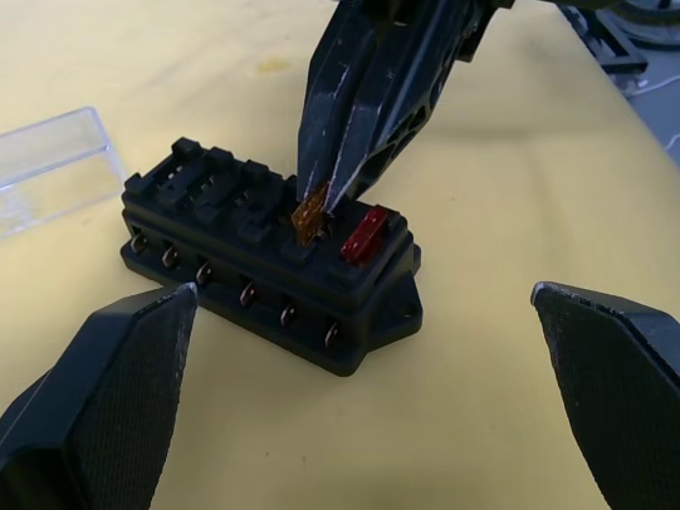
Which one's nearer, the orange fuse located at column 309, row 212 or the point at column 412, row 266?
The orange fuse located at column 309, row 212
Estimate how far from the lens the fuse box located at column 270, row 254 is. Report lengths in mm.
137 millimetres
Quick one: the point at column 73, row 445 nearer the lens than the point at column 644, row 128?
Yes
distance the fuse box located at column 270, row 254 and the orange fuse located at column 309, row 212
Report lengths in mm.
17 millimetres
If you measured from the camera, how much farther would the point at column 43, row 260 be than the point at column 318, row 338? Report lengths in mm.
38 millimetres
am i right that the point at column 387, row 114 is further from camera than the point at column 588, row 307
Yes
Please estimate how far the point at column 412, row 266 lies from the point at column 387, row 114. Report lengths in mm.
58 millimetres
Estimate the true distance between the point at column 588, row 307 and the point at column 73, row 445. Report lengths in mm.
81 millimetres
